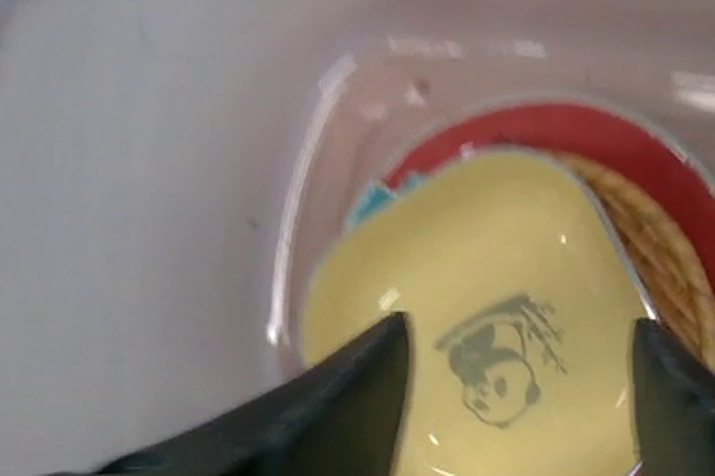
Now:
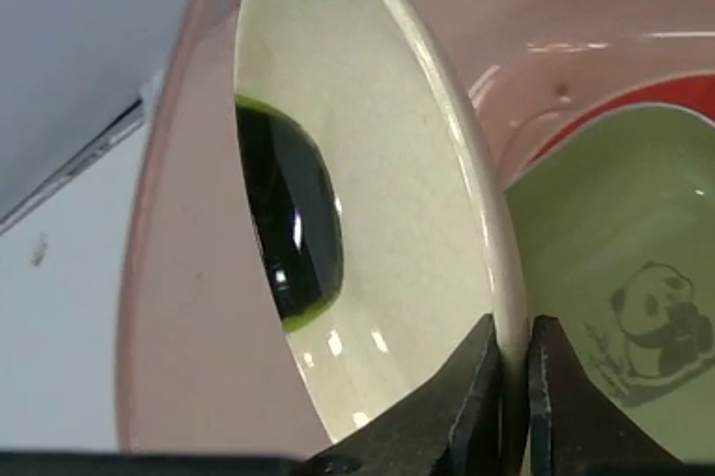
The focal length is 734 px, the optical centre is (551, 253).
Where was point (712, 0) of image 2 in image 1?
[572, 18]
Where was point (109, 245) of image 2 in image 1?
out of view
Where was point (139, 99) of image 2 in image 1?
out of view
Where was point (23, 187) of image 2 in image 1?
out of view
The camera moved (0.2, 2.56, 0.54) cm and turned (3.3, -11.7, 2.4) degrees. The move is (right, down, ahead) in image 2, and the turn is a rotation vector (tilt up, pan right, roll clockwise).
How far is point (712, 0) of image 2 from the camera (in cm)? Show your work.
Same point in image 1: (572, 18)
Lens distortion: small
Corrected for the turn = (572, 18) rotated by (-3.3, 11.7, -2.4) degrees = (714, 55)
Disparity in y = 55 − 0 = 55 px
Pixels from centre = 55 − 253 = -198 px
Depth = (focal length × move down − pixels from centre × move ahead) ÷ disparity = (734 × 2.56 − (-198) × 0.54) ÷ 55 = (1879.04 − (-106.92)) ÷ 55 = 1985.96 ÷ 55 = 36.1 cm
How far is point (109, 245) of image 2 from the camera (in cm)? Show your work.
Same point in image 1: out of view, so can't triangulate
Depth ≈ 62.8 cm
